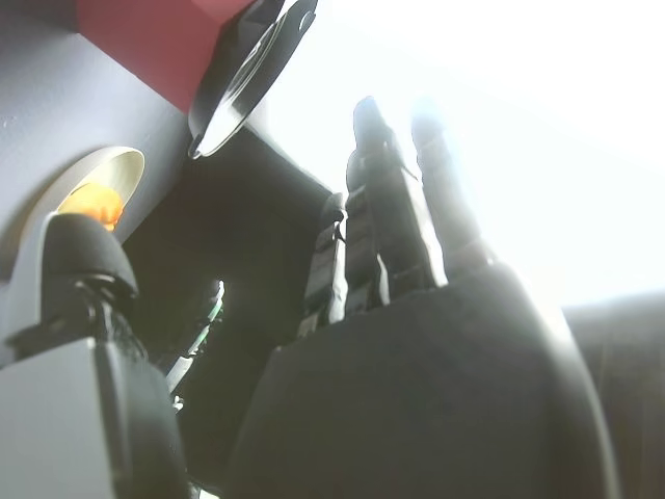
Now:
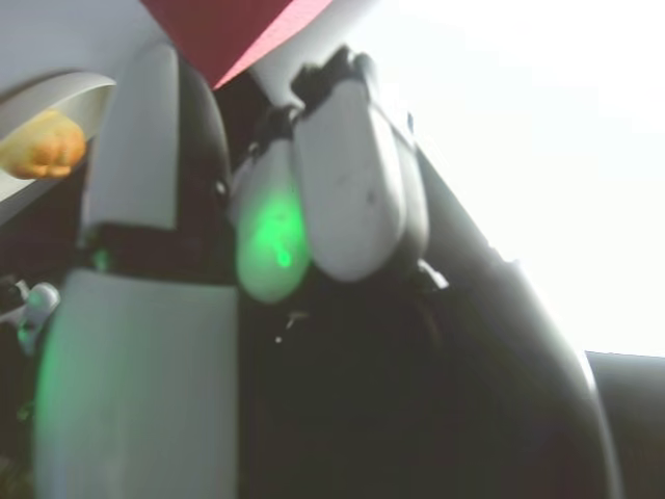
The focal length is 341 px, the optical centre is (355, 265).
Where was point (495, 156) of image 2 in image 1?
[467, 129]
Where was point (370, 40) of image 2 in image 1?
[331, 65]
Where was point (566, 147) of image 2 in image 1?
[528, 100]
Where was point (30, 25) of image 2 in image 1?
[62, 115]
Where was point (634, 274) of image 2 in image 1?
[640, 201]
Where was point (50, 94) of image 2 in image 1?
[86, 168]
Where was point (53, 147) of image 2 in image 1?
[96, 210]
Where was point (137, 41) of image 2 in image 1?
[144, 117]
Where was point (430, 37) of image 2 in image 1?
[379, 47]
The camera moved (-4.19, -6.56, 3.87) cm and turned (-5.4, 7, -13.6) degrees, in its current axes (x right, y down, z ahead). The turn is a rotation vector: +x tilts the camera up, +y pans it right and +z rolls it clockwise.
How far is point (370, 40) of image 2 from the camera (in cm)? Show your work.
In image 1: (331, 65)
Lens distortion: small
Corrected for the turn = (331, 65) rotated by (5.4, -7, 13.6) degrees = (342, 12)
Shift in x = 342 - 370 = -28 px
Pixels from centre = 342 - 355 = -13 px
Depth = (focal length × move right - pixels from centre × move ahead) / shift = (341 × (-4.19) - (-13) × 3.87) / (-28) = (-1428.79 - (-50.31)) / (-28) = -1378.48 / (-28) = 49.2 cm
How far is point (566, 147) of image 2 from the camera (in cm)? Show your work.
In image 1: (528, 100)
Lens distortion: small
Corrected for the turn = (528, 100) rotated by (5.4, -7, 13.6) degrees = (521, 111)
Shift in x = 521 - 566 = -45 px
Pixels from centre = 521 - 355 = 166 px
Depth = (focal length × move right - pixels from centre × move ahead) / shift = (341 × (-4.19) - 166 × 3.87) / (-45) = (-1428.79 - 642.42) / (-45) = -2071.21 / (-45) = 46.0 cm
